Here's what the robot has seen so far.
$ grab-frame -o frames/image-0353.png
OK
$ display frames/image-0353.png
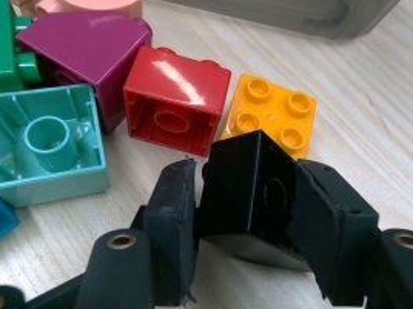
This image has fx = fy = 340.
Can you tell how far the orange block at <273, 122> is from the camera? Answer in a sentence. The z-distance from the camera to the orange block at <273, 122> is 12.2cm.
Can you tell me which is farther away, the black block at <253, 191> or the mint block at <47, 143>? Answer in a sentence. Of the pair the black block at <253, 191> and the mint block at <47, 143>, the one farther out is the mint block.
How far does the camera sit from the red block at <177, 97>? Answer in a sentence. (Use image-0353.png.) Seen from the camera, the red block at <177, 97> lies at a depth of 10.6cm.
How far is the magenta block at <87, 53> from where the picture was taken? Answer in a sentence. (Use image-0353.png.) The photo places the magenta block at <87, 53> at a depth of 10.9cm.
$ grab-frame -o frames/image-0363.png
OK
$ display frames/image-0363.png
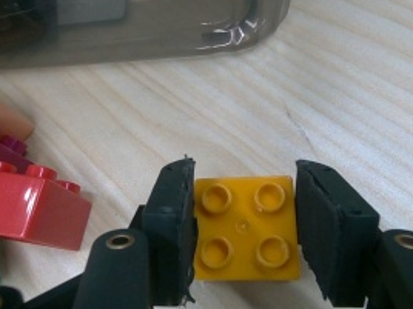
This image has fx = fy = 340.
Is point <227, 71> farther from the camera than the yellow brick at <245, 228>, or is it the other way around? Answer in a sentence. For point <227, 71> versus the yellow brick at <245, 228>, the deeper object is point <227, 71>.
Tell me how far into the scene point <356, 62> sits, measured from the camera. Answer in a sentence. Along the camera's viewing axis, point <356, 62> is 14.0cm out.
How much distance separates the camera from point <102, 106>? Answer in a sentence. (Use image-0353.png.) The camera is separated from point <102, 106> by 11.5cm.
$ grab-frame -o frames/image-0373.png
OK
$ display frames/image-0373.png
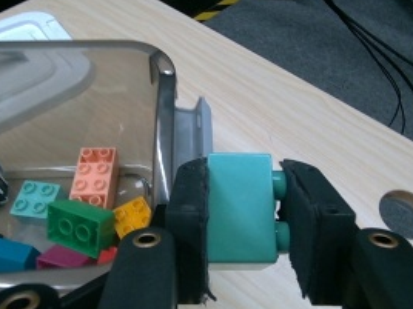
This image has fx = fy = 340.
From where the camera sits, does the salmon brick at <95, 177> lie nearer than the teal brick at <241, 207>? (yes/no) no
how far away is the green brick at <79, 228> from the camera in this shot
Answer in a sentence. The photo places the green brick at <79, 228> at a depth of 25.2cm.
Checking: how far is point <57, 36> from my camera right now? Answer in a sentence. From the viewpoint of this photo, point <57, 36> is 43.3cm away.
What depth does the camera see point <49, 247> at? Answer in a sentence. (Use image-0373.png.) The camera's distance to point <49, 247> comes out to 25.3cm.
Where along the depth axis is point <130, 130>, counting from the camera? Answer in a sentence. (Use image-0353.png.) The camera sees point <130, 130> at a depth of 12.7cm.
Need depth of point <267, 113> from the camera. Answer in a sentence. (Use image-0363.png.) The camera's distance to point <267, 113> comes out to 13.6cm.
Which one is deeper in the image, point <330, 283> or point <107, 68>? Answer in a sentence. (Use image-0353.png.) Seen from the camera, of point <107, 68> and point <330, 283> the further one is point <107, 68>.
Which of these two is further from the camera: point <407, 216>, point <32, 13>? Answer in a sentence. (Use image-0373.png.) Of point <407, 216> and point <32, 13>, the one with the larger depth is point <32, 13>.
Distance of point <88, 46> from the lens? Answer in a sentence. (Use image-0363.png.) Seen from the camera, point <88, 46> lies at a depth of 15.8cm.
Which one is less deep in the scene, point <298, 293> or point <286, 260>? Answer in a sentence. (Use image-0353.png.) Between point <298, 293> and point <286, 260>, the one more in the foreground is point <286, 260>.
